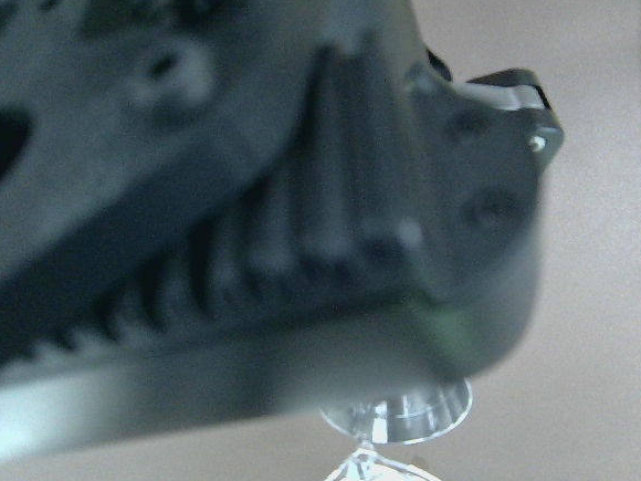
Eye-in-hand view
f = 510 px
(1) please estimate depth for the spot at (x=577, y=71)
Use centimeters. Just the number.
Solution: 30.6
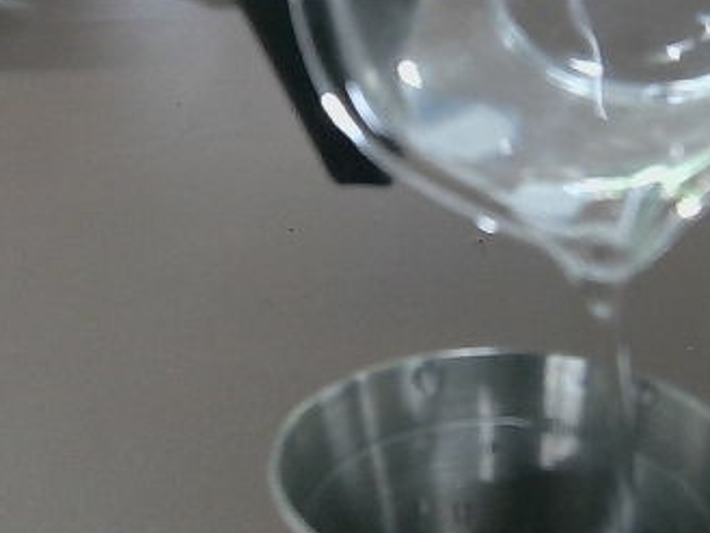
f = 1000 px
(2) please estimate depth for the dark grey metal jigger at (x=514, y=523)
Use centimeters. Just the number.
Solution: 12.5
